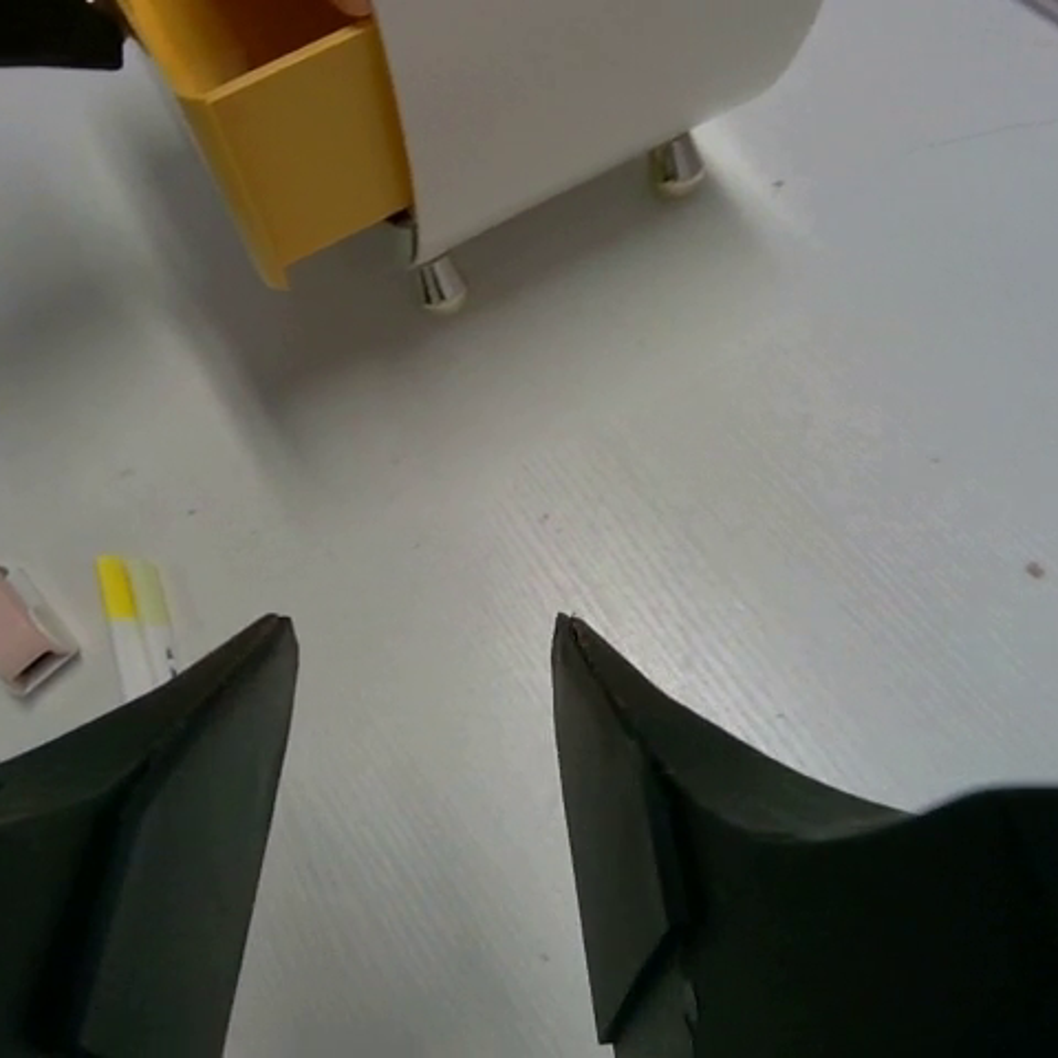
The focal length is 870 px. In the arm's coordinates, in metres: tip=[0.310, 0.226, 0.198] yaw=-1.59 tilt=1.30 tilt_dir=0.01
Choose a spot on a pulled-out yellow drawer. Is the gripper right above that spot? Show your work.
Pulled-out yellow drawer: at (278, 82)
Where the gripper would land: (499, 787)
Gap right in the image ≈ -0.044 m
Gap up in the image ≈ 0.159 m
Image right, in the arm's axes = (cos(yaw), sin(yaw)) = (cos(-1.59), sin(-1.59)) = (-0.019, -1.000)
Image up, in the arm's axes = (-sin(yaw), cos(yaw)) = (1.000, -0.019)
Move = gap right × image right + gap up × image up = -0.044 × (-0.019, -1.000) + 0.159 × (1.000, -0.019) = (0.160, 0.041) m
Target = tip + move = (0.310, 0.226) + (0.160, 0.041) = (0.470, 0.267) m
Distance to move = √(0.160² + 0.041²) = 0.165 m
Lined up (within 0.02 m)? 0.165 ≥ 0.02, so no
